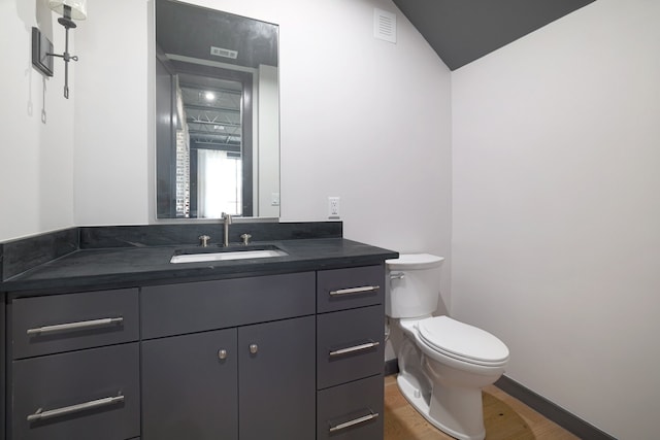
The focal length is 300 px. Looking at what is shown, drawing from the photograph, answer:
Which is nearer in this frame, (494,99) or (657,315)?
(657,315)

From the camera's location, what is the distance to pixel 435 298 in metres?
1.83

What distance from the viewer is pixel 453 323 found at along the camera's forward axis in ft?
5.52

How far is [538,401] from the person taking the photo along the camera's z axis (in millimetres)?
1638

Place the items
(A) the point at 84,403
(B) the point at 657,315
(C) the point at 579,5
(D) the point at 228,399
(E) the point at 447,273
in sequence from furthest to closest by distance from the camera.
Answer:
(E) the point at 447,273, (C) the point at 579,5, (B) the point at 657,315, (D) the point at 228,399, (A) the point at 84,403

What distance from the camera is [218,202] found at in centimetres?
154

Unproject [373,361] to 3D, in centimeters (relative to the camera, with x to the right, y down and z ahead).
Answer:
(19, 60, 127)

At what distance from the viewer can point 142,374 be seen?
36.1 inches

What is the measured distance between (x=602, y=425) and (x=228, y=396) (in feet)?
5.55

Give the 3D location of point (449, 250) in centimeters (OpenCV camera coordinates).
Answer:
(89, 23, 221)

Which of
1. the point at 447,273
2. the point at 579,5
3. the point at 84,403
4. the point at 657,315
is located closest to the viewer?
the point at 84,403

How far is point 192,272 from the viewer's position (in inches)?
37.8

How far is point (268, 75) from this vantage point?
1.62 m

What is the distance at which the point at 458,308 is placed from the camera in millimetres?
2166

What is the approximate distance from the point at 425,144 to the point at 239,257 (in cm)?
148

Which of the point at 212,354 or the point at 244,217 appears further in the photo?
the point at 244,217

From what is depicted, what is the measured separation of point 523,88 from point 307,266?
1636 millimetres

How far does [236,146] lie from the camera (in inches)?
62.0

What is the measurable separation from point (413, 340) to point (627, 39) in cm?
174

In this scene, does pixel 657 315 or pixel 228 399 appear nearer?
pixel 228 399

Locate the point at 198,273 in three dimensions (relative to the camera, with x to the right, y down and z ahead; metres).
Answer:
(-0.43, 0.18, 0.97)

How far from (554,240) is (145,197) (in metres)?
2.09

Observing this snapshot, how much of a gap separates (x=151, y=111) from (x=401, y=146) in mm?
1466
